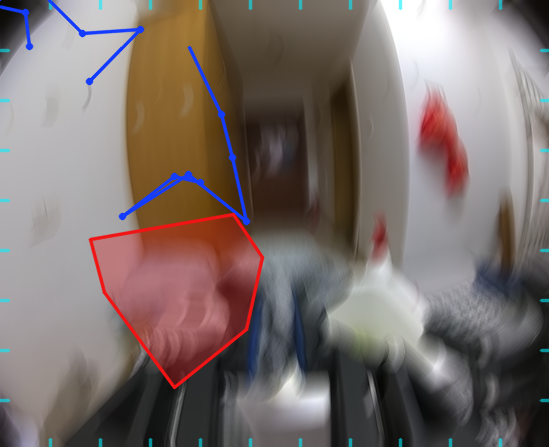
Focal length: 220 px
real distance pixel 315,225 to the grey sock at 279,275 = 3.62 m.
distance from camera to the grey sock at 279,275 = 0.12 m.
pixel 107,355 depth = 0.74 m.
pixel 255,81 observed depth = 3.12 m.
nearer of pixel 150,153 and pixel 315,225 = Pixel 150,153.
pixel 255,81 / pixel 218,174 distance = 2.57 m.
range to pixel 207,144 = 1.27 m.
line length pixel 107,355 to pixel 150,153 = 1.24 m.
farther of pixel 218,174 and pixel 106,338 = Pixel 218,174.
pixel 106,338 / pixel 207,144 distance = 1.31 m.
